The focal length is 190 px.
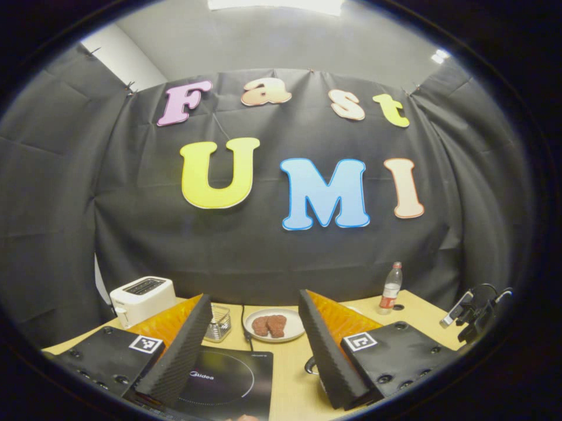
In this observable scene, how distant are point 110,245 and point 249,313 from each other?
77.2 centimetres

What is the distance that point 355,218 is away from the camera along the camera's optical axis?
30.78 inches

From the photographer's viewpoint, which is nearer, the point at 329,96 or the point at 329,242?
the point at 329,242

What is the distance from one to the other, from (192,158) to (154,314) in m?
0.733

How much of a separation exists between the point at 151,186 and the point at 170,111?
537 millimetres

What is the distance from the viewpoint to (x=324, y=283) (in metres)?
0.741

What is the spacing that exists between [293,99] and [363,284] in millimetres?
1092

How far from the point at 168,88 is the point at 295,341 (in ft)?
5.445

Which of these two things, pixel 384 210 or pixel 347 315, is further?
pixel 384 210

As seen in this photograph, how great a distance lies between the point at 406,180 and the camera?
807 mm

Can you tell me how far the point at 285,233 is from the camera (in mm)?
755

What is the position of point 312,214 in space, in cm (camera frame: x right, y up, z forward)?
(13.3, -1.8, 78.1)

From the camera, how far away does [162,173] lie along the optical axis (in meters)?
0.725

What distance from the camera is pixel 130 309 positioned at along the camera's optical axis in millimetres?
309

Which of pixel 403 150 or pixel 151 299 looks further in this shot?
pixel 403 150

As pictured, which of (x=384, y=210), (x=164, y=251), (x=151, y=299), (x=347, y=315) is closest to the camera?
(x=347, y=315)

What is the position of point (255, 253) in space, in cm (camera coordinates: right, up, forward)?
(-10.0, -19.9, 73.7)

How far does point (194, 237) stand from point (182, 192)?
22.7 cm

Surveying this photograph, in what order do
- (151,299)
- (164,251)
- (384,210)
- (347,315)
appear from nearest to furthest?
(347,315) → (151,299) → (164,251) → (384,210)

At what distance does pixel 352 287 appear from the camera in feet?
2.430

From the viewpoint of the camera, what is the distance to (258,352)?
340 millimetres

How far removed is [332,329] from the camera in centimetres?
8.6

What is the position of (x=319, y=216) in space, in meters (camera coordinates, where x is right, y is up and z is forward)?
(0.165, -0.026, 0.775)
